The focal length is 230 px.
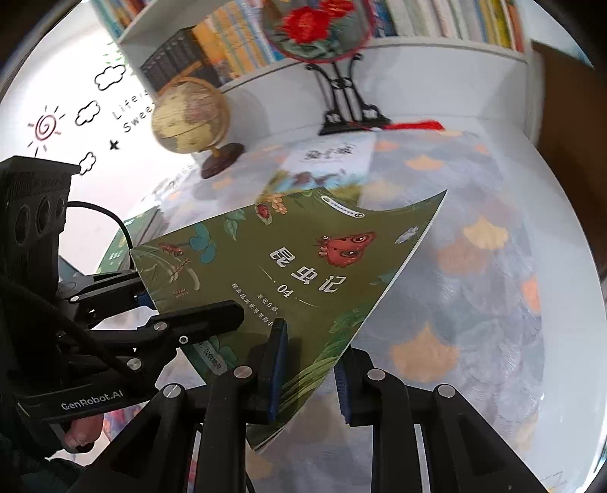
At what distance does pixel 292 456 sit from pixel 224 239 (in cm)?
18.6

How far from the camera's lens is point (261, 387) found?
0.239ft

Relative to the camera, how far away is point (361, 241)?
0.591ft

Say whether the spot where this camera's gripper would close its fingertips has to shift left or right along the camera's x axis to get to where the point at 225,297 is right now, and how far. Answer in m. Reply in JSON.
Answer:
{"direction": "left", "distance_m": 0.053}

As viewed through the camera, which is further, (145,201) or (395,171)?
(145,201)

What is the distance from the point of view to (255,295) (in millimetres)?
151

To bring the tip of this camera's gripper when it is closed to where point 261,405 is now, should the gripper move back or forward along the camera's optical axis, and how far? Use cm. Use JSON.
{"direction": "back", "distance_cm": 6.3}

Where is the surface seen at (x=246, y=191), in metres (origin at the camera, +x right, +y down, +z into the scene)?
(-0.108, -0.138, 0.390)

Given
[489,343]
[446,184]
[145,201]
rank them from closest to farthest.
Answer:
[489,343], [446,184], [145,201]

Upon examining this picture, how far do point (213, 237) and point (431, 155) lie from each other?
32.6cm

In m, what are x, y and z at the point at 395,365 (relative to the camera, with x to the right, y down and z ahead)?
(0.071, 0.077, 0.166)

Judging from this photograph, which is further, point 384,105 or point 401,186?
point 384,105

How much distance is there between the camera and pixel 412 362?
0.534 feet

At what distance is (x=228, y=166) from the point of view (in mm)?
502

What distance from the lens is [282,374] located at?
8.8 cm

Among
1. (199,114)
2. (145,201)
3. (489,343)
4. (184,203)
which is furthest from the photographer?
(145,201)

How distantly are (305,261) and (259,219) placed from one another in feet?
0.190

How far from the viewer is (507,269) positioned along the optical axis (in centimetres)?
16.5

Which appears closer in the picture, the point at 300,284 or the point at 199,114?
the point at 300,284

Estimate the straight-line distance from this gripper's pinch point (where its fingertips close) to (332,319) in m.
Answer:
0.016

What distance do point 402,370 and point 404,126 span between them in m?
0.423

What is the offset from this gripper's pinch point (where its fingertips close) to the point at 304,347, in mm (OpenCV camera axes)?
(-2, 4, -14)

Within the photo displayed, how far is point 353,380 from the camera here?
0.078 m

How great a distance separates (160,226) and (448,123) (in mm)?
643

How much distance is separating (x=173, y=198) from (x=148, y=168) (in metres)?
1.400

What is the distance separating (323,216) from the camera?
22.3cm

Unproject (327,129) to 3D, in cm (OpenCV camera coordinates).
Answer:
(4.3, -29.7, 43.2)
